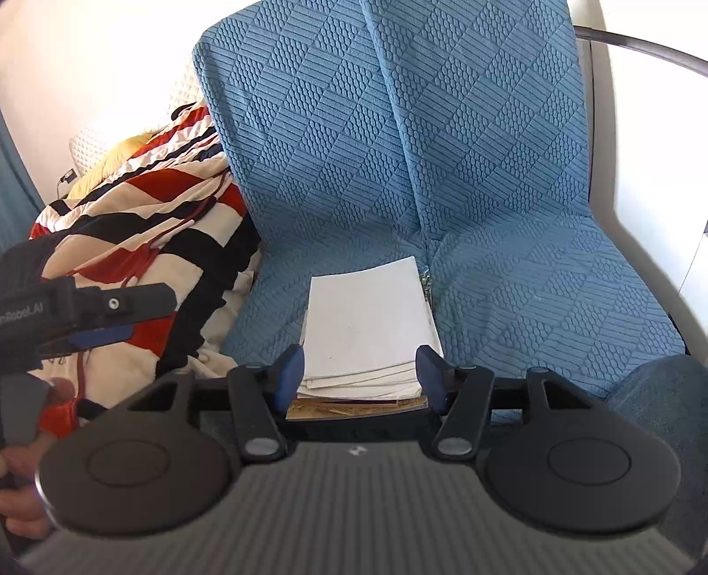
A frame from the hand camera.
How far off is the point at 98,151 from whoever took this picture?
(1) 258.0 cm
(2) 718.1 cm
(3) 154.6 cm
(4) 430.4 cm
(3) 154.6 cm
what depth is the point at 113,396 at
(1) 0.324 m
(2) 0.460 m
(1) 0.324 m
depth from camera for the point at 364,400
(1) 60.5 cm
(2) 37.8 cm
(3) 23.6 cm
(2) 37.8 cm
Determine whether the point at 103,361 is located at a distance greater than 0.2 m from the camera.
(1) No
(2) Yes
(2) Yes
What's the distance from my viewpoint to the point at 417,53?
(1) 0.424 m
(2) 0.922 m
(1) 0.424 m
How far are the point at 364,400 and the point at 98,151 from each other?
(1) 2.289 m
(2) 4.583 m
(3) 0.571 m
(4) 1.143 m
(1) 2.289 m
